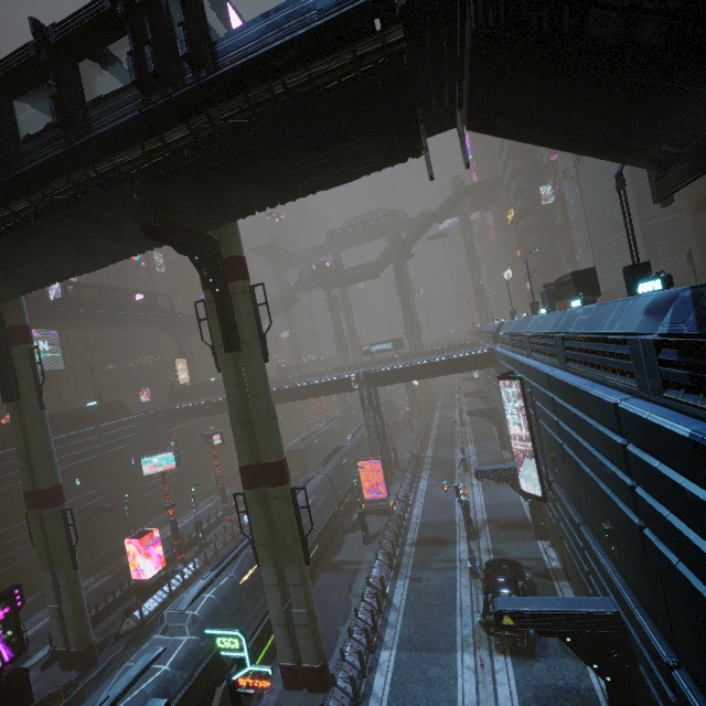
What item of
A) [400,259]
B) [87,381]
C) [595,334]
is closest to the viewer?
[595,334]

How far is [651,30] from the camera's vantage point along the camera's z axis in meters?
6.37

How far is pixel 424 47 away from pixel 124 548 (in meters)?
43.5

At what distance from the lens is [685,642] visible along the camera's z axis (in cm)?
732

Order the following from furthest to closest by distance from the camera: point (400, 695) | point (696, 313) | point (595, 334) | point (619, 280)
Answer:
point (619, 280)
point (400, 695)
point (595, 334)
point (696, 313)

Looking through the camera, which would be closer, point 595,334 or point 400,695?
point 595,334

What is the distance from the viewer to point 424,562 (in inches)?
894

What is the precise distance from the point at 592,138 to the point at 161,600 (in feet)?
108

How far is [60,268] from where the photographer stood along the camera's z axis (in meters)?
15.2

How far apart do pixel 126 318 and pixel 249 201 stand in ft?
125

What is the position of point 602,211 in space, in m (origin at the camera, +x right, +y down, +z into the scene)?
(21.88, -12.41, 30.91)

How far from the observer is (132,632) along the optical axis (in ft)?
70.7

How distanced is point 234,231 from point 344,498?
78.6ft

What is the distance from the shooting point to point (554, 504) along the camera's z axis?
17.8m

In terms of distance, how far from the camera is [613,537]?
10.4 m

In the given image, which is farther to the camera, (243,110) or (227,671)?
(227,671)

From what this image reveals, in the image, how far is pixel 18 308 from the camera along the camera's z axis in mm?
19312

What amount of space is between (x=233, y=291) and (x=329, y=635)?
17999mm

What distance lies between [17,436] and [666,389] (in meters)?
28.0

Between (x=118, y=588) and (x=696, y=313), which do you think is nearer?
(x=696, y=313)

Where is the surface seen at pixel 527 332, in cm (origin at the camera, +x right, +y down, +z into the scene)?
(939, -110, 1895)

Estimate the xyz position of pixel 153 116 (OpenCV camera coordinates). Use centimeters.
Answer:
(-501, -595, 888)

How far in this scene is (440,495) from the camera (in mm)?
31547
